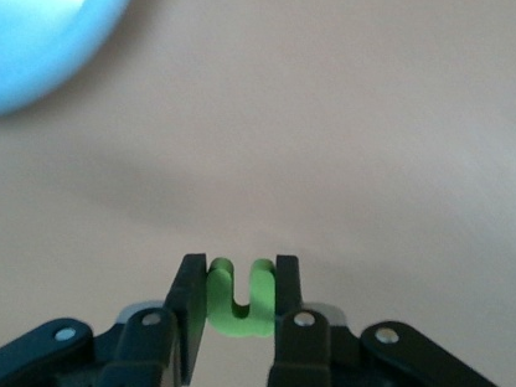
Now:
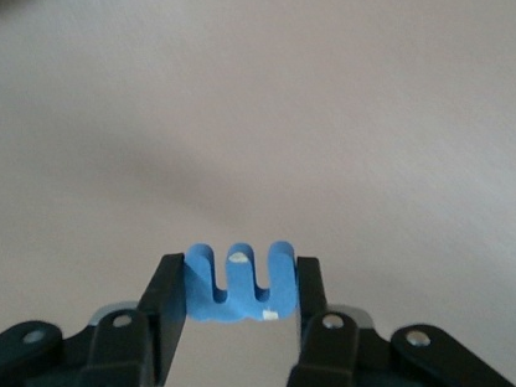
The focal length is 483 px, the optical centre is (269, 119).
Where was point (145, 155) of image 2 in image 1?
[229, 223]
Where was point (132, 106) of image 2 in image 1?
[211, 176]
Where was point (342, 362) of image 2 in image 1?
on the gripper
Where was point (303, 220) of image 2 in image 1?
[391, 270]
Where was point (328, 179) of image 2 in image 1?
[411, 227]
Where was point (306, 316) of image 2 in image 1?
on the gripper
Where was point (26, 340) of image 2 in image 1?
on the gripper
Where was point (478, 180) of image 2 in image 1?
out of view
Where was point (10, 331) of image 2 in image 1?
on the gripper
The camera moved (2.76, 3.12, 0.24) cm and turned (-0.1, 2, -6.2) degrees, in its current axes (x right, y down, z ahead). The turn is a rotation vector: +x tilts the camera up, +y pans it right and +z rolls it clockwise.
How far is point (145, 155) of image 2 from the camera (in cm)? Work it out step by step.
Same point in image 1: (229, 223)
Lens distortion: small
With the camera's turn undone = (229, 223) rotated by (0.1, -2, 6.2) degrees = (201, 217)
Parallax in y = 217 - 155 = 62 px
Pixels from centre = 217 - 119 = 98 px
Depth = (focal length * move down - pixels from centre * move ahead) / parallax = (483 * 3.12 - 98 * 0.24) / 62 = (1506.96 - 23.52) / 62 = 1483.44 / 62 = 23.9 cm
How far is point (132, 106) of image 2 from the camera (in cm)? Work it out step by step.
Same point in image 1: (211, 176)
Lens distortion: small
With the camera's turn undone = (211, 176) rotated by (0.1, -2, 6.2) degrees = (188, 168)
Parallax in y = 168 - 106 = 62 px
Pixels from centre = 168 - 119 = 49 px
Depth = (focal length * move down - pixels from centre * move ahead) / parallax = (483 * 3.12 - 49 * 0.24) / 62 = (1506.96 - 11.76) / 62 = 1495.2 / 62 = 24.1 cm
